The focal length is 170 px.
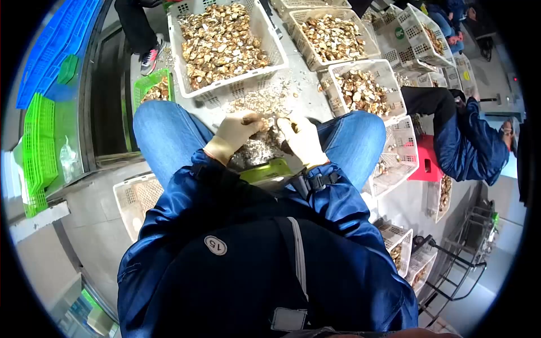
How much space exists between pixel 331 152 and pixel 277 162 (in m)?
0.357

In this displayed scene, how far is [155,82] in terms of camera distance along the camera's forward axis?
0.686 meters

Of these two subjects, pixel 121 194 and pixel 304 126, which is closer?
pixel 304 126

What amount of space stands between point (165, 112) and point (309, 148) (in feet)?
1.118

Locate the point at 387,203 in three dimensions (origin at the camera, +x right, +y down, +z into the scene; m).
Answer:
(0.824, 0.273, 0.940)

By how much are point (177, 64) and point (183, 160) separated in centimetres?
33.8

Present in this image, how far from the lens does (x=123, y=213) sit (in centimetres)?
62.7

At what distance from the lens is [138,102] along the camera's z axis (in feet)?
2.098

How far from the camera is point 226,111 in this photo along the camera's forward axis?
776 millimetres

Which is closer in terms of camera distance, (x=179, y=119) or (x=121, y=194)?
(x=179, y=119)

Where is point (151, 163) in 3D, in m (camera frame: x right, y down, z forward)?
(-0.265, 0.000, 0.341)

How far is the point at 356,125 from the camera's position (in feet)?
1.253

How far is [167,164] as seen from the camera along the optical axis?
1.107ft

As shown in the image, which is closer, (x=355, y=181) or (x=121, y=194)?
(x=355, y=181)

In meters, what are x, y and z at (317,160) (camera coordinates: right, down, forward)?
(0.113, -0.005, 0.371)

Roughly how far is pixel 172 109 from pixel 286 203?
34.6cm

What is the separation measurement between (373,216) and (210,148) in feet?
3.551

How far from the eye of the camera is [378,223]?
3.030 feet

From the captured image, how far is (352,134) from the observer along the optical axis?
15.18 inches

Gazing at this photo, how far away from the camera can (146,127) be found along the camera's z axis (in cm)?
31.2

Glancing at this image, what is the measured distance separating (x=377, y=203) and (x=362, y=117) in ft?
2.688
